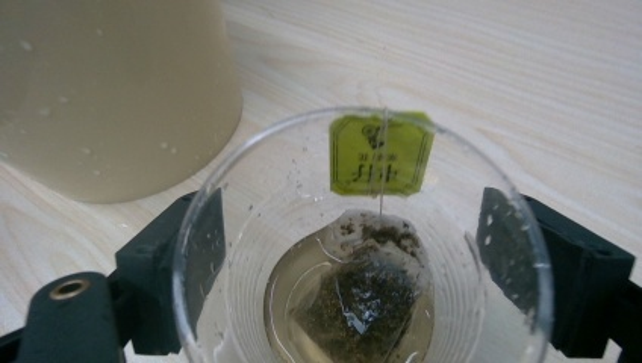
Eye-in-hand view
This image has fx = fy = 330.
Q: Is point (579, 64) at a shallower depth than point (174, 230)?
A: No.
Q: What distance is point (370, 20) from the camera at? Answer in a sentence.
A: Relative to the camera, point (370, 20) sits at a depth of 0.270 metres.
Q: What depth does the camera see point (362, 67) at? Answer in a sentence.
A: As far as I can tell, point (362, 67) is 0.237 metres from the camera.
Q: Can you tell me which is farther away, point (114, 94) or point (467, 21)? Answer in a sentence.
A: Measured from the camera, the farther of point (114, 94) and point (467, 21) is point (467, 21).
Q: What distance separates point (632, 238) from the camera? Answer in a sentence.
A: The camera is separated from point (632, 238) by 0.161 metres.
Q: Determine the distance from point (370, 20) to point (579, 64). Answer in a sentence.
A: The vector from point (370, 20) to point (579, 64) has a length of 0.156 metres.
